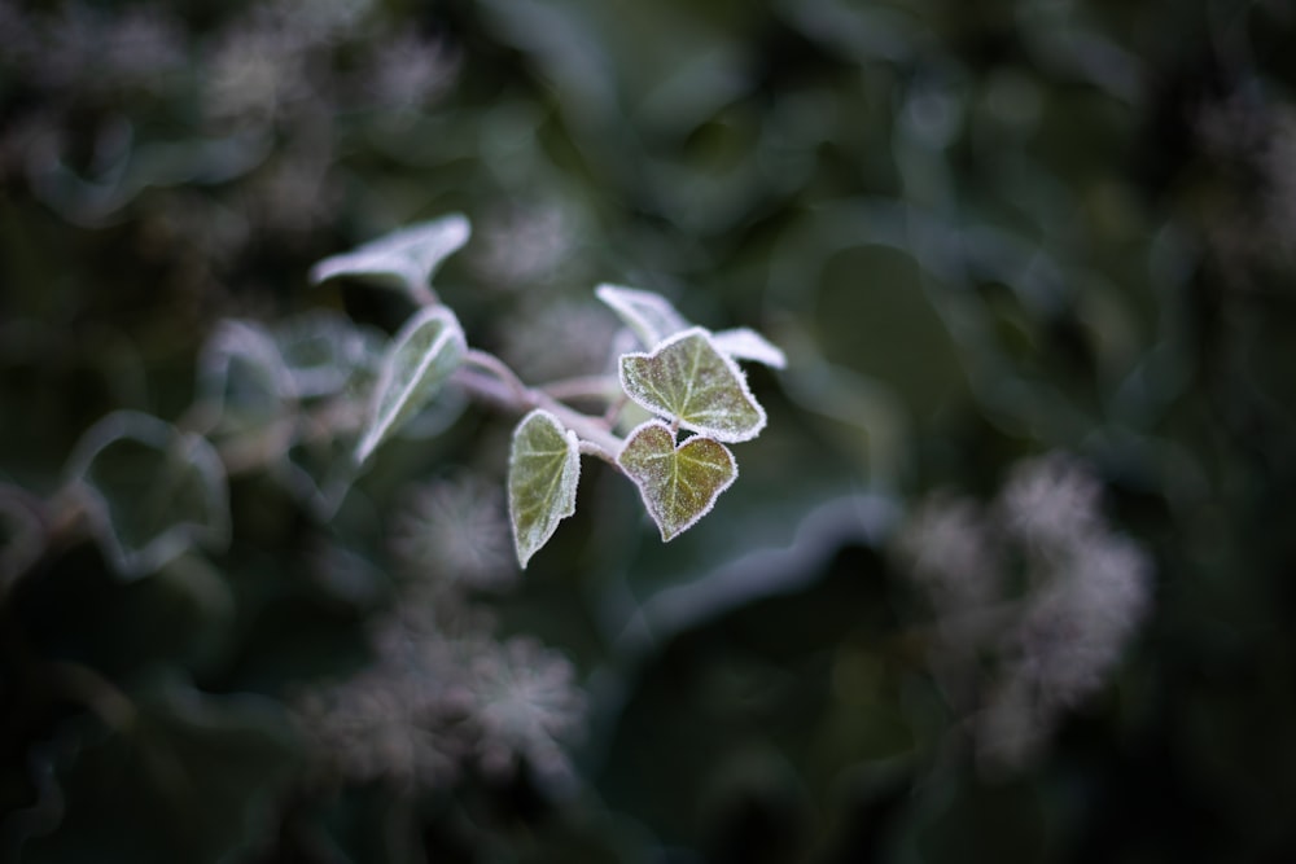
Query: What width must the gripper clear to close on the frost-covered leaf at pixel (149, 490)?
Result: Looks like 1.7 inches.
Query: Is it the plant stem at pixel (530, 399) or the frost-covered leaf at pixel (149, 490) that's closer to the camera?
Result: The plant stem is in front.
